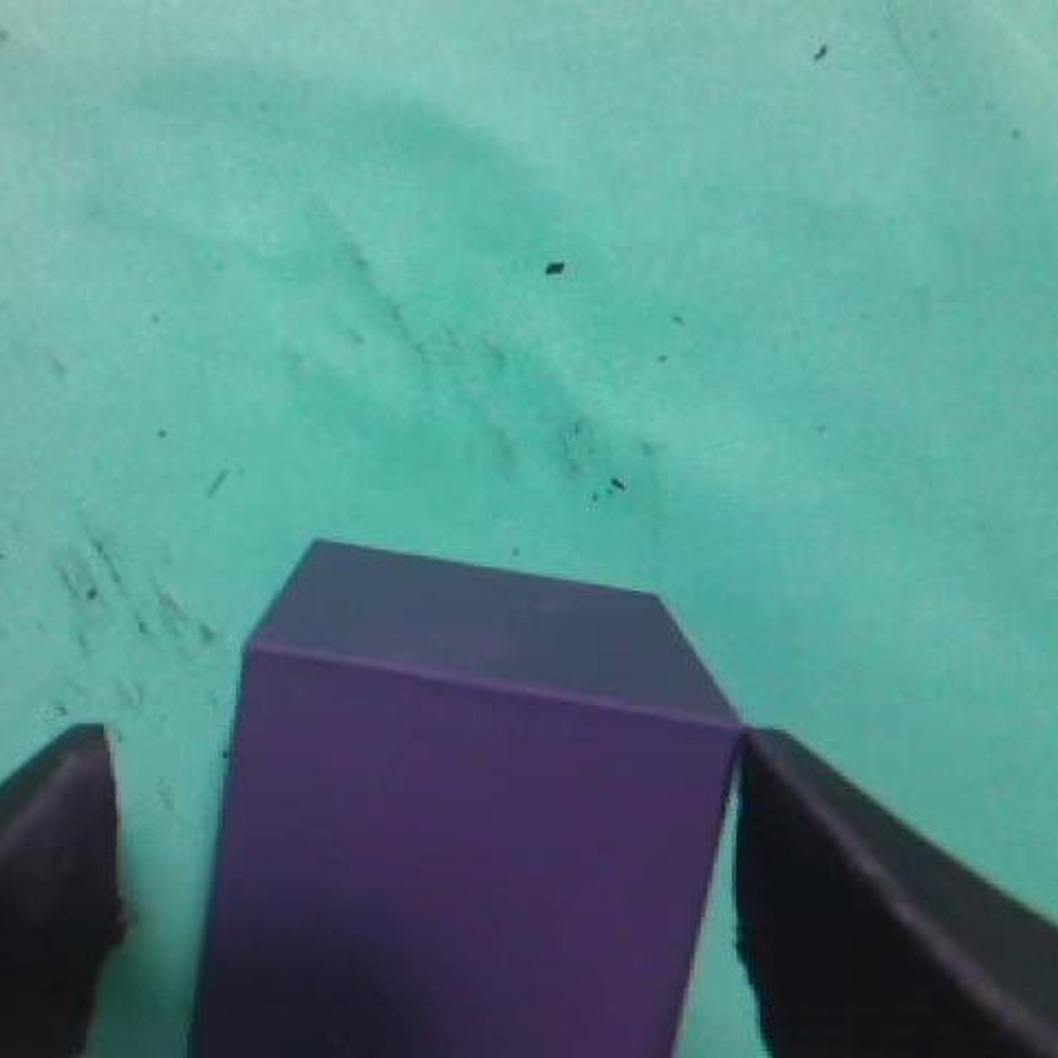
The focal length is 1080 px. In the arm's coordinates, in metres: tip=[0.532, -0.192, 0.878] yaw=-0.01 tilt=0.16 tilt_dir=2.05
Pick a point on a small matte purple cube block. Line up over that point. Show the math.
Small matte purple cube block: at (466, 838)
Spot straight below the gripper: (415, 716)
Gap right in the image ≈ 0.006 m
Gap up in the image ≈ -0.012 m
Image right, in the arm's axes = (cos(yaw), sin(yaw)) = (cos(-0.01), sin(-0.01)) = (1.000, -0.010)
Image up, in the arm's axes = (-sin(yaw), cos(yaw)) = (0.010, 1.000)
Move = gap right · image right + gap up · image up = 0.006 · (1.000, -0.010) + (-0.012) · (0.010, 1.000) = (0.006, -0.012) m
Target = tip + move = (0.532, -0.192) + (0.006, -0.012) = (0.538, -0.204) m
Length of the move = √(0.006² + (-0.012)²) = 0.013 m
Lined up before moving (within 0.02 m)? 0.013 < 0.02, so yes
